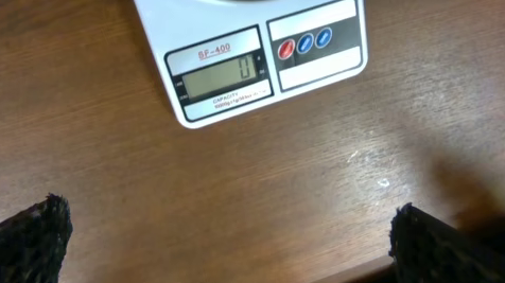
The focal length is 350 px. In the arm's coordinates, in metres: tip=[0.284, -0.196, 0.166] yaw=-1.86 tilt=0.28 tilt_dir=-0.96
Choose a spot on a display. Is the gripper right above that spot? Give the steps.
Display: pixel (223, 77)
Spot straight below the gripper: (197, 96)
Gap right in the image ≈ 0.019 m
Gap up in the image ≈ 0.014 m
Image right, in the arm's axes = (cos(yaw), sin(yaw)) = (cos(-1.86), sin(-1.86)) = (-0.285, -0.958)
Image up, in the arm's axes = (-sin(yaw), cos(yaw)) = (0.958, -0.285)
Move = gap right · image right + gap up · image up = 0.019 · (-0.285, -0.958) + 0.014 · (0.958, -0.285) = (0.008, -0.022) m
Target = tip + move = (0.284, -0.196) + (0.008, -0.022) = (0.292, -0.218) m
Distance to move = √(0.008² + (-0.022)²) = 0.023 m
Lined up (within 0.02 m)? 0.023 ≥ 0.02, so no
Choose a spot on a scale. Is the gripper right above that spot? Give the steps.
Scale: pixel (152, 25)
Spot straight below the gripper: (197, 96)
Gap right in the image ≈ -0.028 m
Gap up in the image ≈ 0.050 m
Image right, in the arm's axes = (cos(yaw), sin(yaw)) = (cos(-1.86), sin(-1.86)) = (-0.285, -0.958)
Image up, in the arm's axes = (-sin(yaw), cos(yaw)) = (0.958, -0.285)
Move = gap right · image right + gap up · image up = -0.028 · (-0.285, -0.958) + 0.050 · (0.958, -0.285) = (0.056, 0.013) m
Target = tip + move = (0.284, -0.196) + (0.056, 0.013) = (0.340, -0.183) m
Distance to move = √(0.056² + 0.013²) = 0.057 m
Lined up (within 0.02 m)? 0.057 ≥ 0.02, so no
